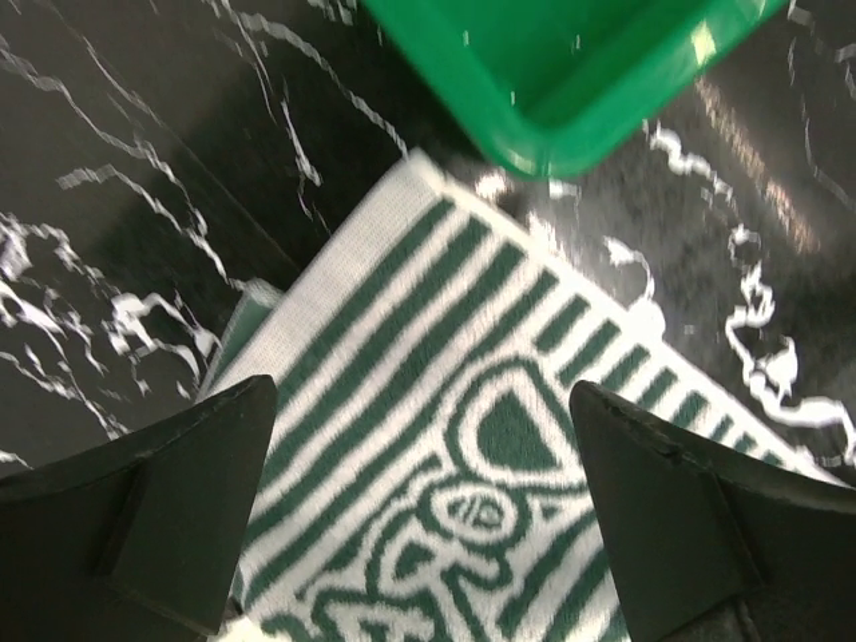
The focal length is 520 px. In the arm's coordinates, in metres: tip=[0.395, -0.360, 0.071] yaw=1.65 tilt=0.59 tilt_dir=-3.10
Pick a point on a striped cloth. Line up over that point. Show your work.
Striped cloth: at (423, 511)
Where the gripper would land: (421, 341)
Offset right in the picture ≈ 0.001 m
Offset up in the picture ≈ -0.071 m
Picture right, in the arm's axes = (cos(yaw), sin(yaw)) = (cos(1.65), sin(1.65)) = (-0.079, 0.997)
Picture up, in the arm's axes = (-sin(yaw), cos(yaw)) = (-0.997, -0.079)
Move = offset right × picture right + offset up × picture up = 0.001 × (-0.079, 0.997) + (-0.071) × (-0.997, -0.079) = (0.071, 0.007) m
Goal = tip + move = (0.395, -0.360) + (0.071, 0.007) = (0.466, -0.353) m
Length of the move = √(0.071² + 0.007²) = 0.071 m
Already lined up (within 0.02 m)? 0.071 ≥ 0.02, so no
